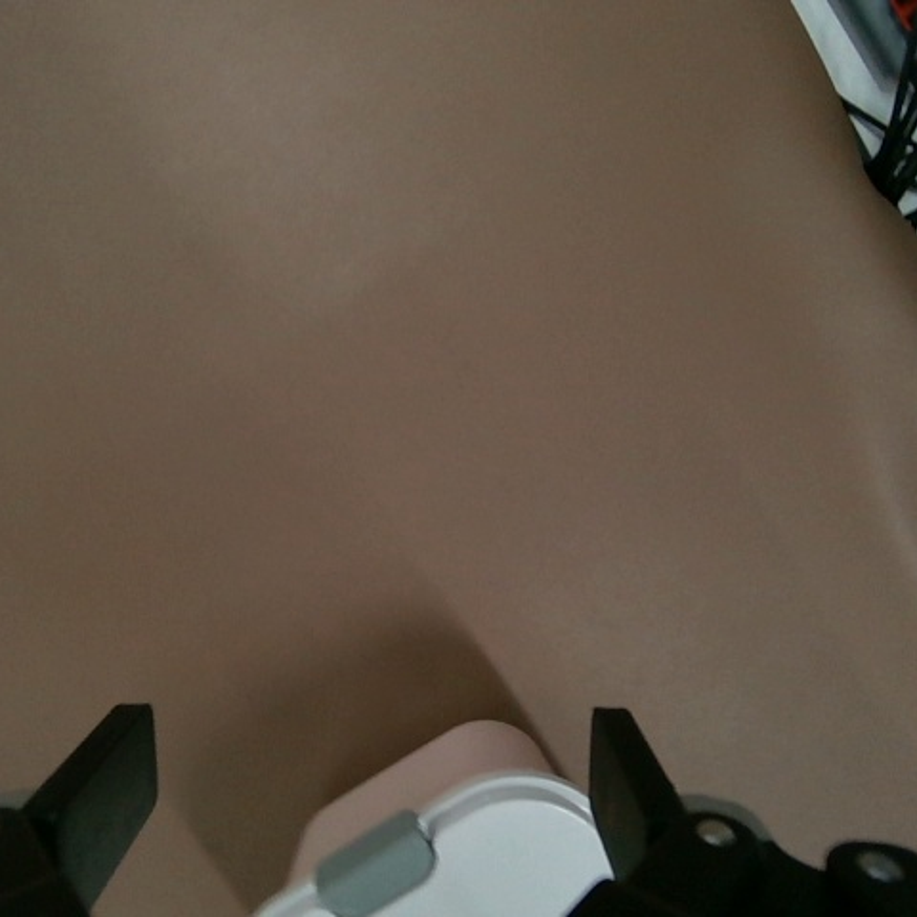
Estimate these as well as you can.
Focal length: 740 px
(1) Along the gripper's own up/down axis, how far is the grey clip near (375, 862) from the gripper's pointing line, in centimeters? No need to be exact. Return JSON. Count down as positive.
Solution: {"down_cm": 17}
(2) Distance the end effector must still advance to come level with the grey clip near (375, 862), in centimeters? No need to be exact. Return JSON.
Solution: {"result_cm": 21}
